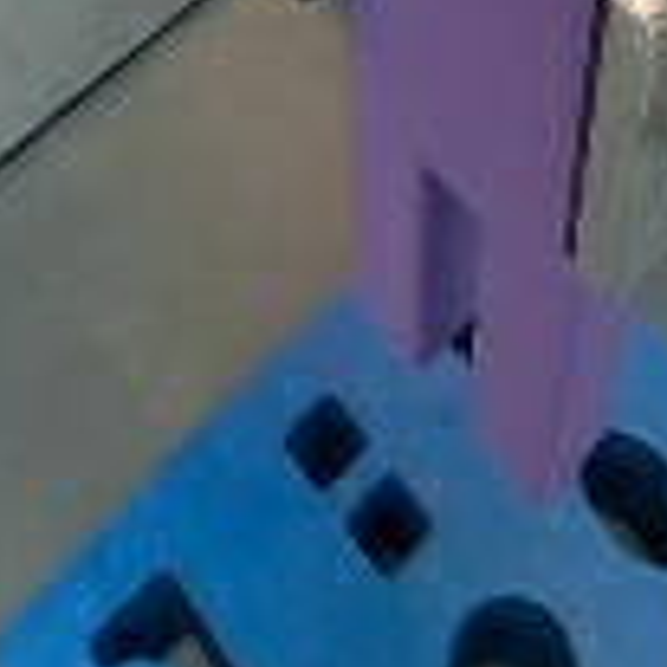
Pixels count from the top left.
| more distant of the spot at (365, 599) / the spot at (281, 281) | The spot at (281, 281). |
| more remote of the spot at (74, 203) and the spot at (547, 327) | The spot at (74, 203). |
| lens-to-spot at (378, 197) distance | 18 centimetres. |
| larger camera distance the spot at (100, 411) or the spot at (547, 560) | The spot at (100, 411). |
